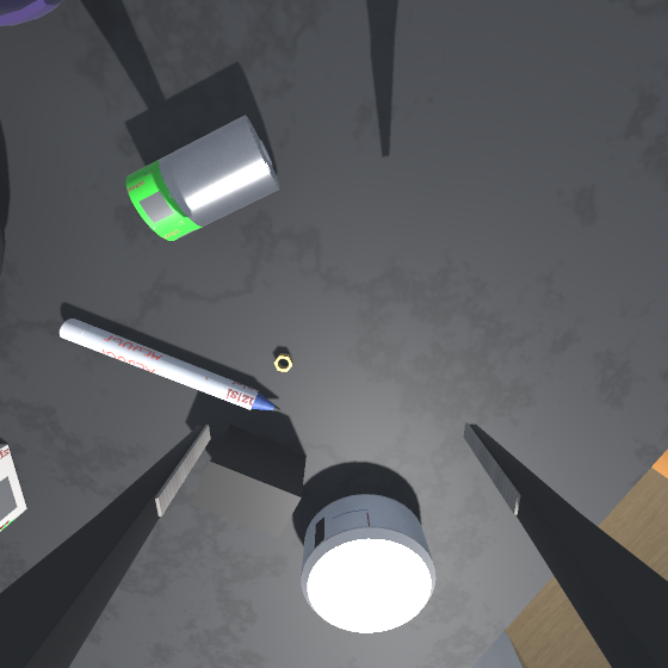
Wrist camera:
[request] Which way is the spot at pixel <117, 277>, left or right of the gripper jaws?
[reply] I'd say left.
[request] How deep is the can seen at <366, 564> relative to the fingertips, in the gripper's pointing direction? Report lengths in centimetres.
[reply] Around 5.7 cm to go.
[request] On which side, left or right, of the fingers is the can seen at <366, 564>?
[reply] Right.
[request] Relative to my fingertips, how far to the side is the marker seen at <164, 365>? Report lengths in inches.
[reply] It comes to 3.9 in to the left.
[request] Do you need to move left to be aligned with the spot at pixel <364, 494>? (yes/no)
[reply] no
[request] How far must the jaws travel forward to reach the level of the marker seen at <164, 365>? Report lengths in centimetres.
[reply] Around 8.1 cm to go.
